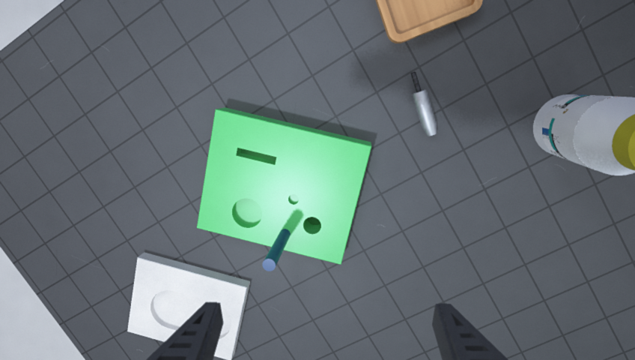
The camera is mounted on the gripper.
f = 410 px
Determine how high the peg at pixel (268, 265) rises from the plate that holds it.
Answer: About 5.3 cm
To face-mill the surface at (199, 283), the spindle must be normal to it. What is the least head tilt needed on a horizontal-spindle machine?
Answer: About 90 degrees
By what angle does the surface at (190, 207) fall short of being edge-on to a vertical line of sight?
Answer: About 90 degrees
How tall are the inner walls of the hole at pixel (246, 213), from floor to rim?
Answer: About 0.7 cm
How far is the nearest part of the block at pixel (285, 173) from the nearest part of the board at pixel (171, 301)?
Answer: About 4.3 cm
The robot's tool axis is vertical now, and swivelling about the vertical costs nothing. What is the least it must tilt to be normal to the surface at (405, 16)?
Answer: About 0 degrees
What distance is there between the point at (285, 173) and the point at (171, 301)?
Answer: About 15.5 cm
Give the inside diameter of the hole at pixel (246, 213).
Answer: About 2.3 cm
